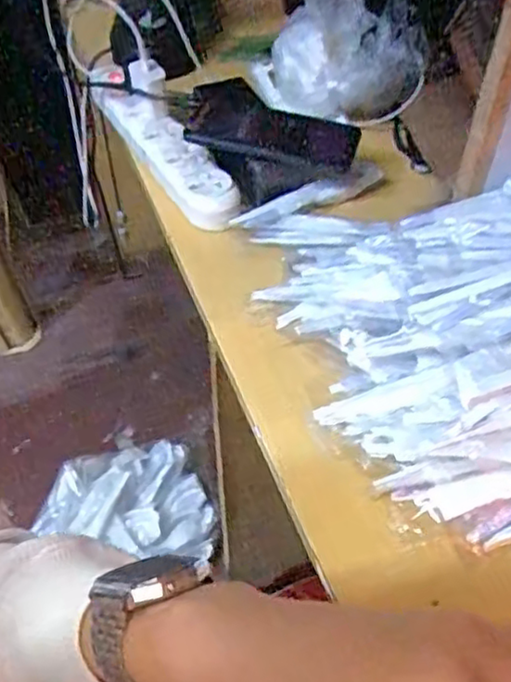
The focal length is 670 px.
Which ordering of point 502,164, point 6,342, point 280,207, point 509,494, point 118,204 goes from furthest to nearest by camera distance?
point 6,342, point 118,204, point 280,207, point 502,164, point 509,494

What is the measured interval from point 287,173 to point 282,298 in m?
0.148

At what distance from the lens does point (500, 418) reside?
1.389 ft

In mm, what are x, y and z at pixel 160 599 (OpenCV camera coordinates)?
(-31, 84, 213)

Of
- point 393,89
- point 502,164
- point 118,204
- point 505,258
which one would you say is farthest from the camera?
point 118,204

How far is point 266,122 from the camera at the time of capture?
65.0cm

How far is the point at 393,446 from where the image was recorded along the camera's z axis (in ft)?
1.450

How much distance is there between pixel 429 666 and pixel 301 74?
65.8cm

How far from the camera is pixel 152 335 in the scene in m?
1.311

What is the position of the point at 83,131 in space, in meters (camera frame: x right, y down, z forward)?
(-0.211, -0.256, 0.861)

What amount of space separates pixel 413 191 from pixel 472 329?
269 millimetres

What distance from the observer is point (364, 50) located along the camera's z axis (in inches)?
27.77

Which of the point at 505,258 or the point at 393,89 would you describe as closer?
the point at 505,258

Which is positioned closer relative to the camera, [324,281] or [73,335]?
[324,281]

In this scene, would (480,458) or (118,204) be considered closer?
(480,458)

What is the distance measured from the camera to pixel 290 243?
2.028ft

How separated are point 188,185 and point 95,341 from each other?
77.9 centimetres

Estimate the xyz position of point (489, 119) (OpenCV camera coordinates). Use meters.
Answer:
(0.174, -0.164, 0.509)

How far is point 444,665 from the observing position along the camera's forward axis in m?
0.159

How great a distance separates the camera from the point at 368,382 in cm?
50.3

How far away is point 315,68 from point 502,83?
0.271 m

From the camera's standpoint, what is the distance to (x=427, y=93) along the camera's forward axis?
2.381 feet

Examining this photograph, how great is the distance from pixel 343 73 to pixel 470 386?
421 millimetres
